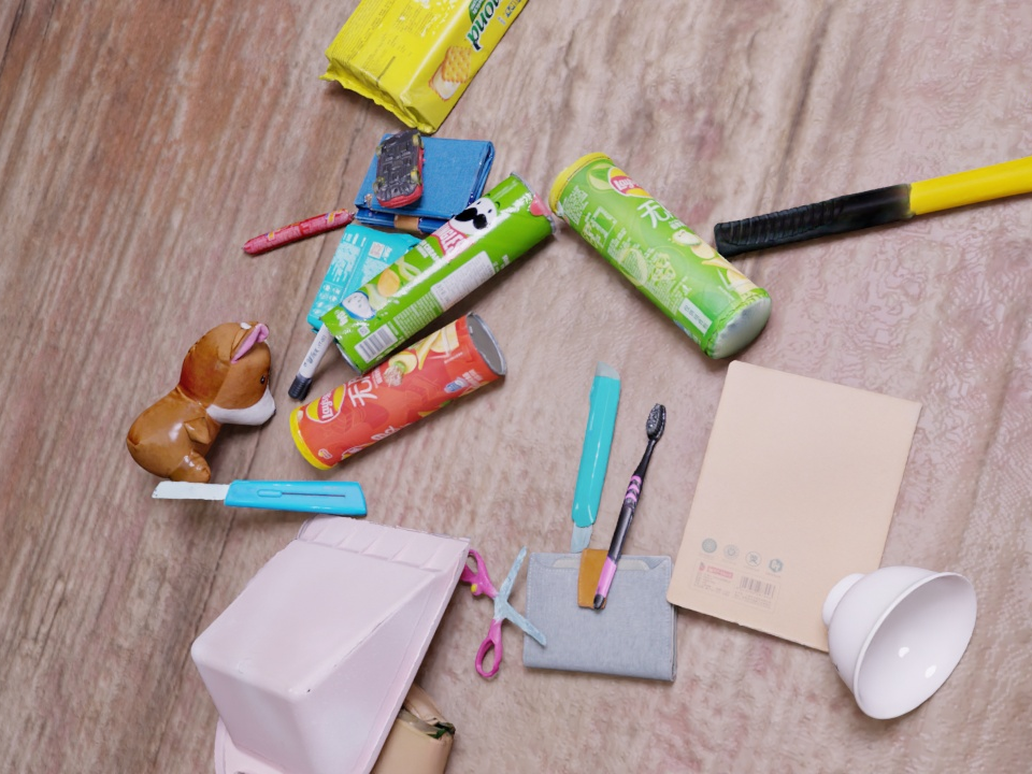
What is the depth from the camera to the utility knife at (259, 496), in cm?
100.0
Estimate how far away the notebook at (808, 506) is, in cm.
79.0
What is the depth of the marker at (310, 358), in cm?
102.3
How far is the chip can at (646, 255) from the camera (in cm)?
86.6
